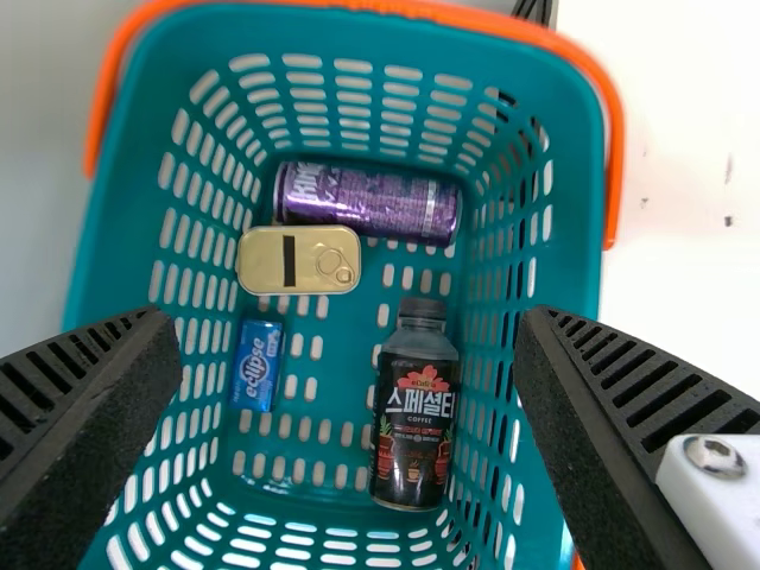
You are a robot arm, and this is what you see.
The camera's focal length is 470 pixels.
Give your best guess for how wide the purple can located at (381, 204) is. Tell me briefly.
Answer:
Approximately 0.05 m.
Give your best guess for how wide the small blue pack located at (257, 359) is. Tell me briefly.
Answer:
Approximately 0.04 m.
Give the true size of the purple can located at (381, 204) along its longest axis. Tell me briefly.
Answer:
0.15 m, roughly.
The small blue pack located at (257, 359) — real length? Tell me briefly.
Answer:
around 0.08 m
